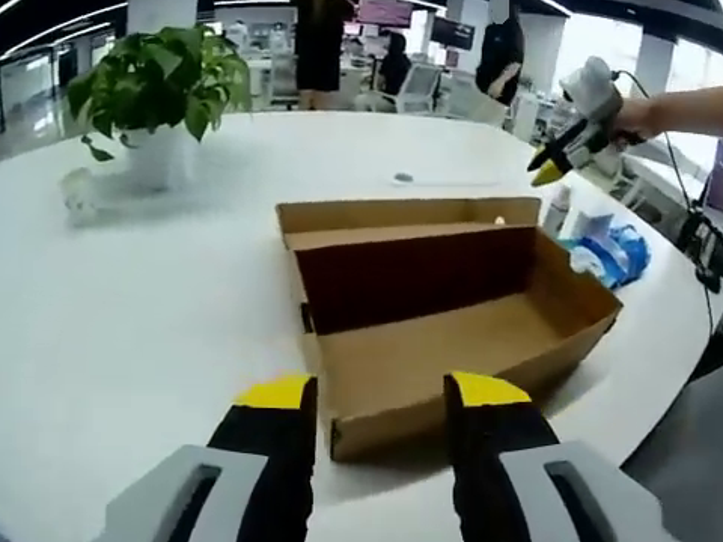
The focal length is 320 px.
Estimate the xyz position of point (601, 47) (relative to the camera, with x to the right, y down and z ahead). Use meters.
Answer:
(4.004, -3.643, 3.159)

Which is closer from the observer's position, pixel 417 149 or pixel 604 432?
pixel 604 432

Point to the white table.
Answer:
(73, 315)

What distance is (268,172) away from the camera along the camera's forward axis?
58.4 centimetres

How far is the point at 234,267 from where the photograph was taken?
37.0cm

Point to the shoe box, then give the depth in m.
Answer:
(448, 309), 0.348 m

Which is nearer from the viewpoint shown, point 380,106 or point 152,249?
point 152,249

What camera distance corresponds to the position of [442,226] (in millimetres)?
461

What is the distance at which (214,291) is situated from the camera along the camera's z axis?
1.100ft

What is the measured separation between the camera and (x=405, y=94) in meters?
2.450

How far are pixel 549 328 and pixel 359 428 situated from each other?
0.906 ft

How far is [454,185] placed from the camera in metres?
0.622

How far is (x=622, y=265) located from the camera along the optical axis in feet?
1.311

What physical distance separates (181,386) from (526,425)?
0.274 metres

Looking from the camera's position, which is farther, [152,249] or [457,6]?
[457,6]

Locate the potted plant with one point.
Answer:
[161,89]

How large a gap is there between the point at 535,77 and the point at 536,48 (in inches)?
25.16

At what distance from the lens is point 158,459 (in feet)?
0.606

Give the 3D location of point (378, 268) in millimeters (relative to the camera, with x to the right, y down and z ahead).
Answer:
(16, -2, 300)

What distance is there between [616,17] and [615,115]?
5844 millimetres

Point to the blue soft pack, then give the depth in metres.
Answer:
(615, 247), 0.416 metres
